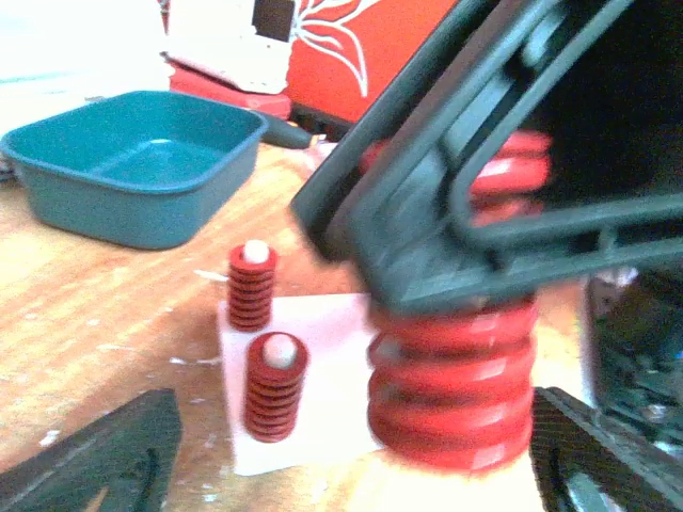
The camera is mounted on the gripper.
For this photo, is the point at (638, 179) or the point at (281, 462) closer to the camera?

The point at (638, 179).

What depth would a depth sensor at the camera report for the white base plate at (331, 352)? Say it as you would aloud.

Two hundred seventy-five millimetres.

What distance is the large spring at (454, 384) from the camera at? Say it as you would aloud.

Fifty-eight millimetres.

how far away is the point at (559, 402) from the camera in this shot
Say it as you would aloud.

Eighty-two millimetres.

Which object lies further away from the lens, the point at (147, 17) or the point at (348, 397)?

The point at (147, 17).

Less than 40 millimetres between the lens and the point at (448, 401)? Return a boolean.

False

